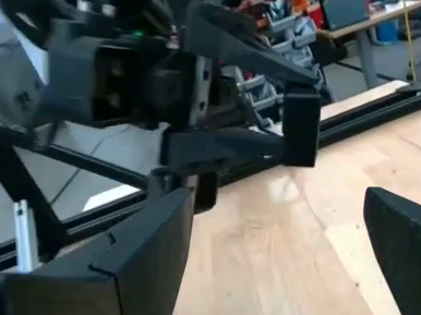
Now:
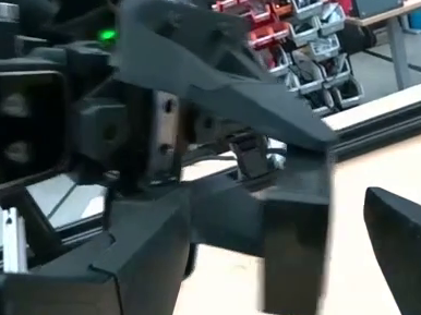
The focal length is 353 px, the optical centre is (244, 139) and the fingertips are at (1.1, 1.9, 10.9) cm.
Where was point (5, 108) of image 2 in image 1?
[113, 70]
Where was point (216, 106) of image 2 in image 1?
[246, 65]
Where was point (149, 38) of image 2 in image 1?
[206, 24]
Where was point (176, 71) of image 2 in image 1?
[220, 44]
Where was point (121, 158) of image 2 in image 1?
[172, 111]
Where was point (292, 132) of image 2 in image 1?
[293, 74]
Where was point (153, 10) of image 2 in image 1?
[206, 8]
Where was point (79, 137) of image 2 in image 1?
[150, 92]
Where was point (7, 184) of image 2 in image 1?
[109, 120]
